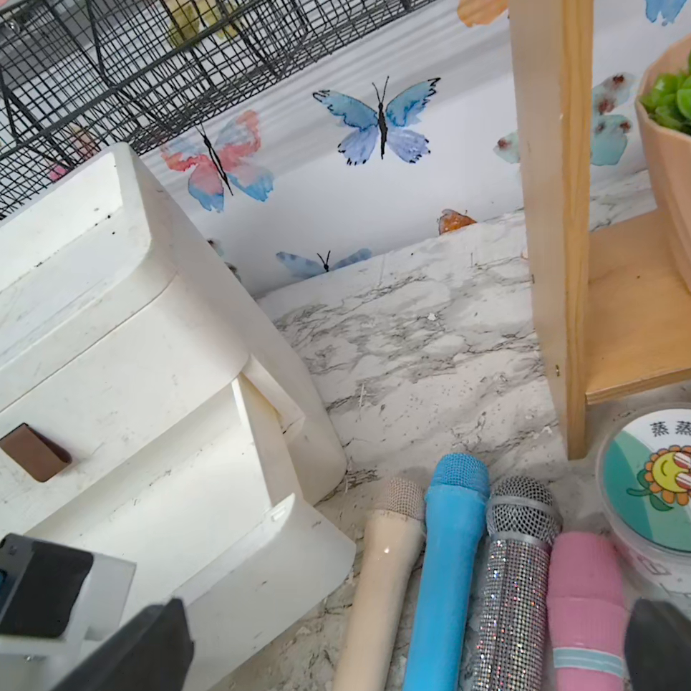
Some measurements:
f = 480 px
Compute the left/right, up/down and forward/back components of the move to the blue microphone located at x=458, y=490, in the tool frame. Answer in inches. Move 2 in to the right, 6 in down and 8 in forward.
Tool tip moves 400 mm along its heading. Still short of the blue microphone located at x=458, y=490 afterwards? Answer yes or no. No.
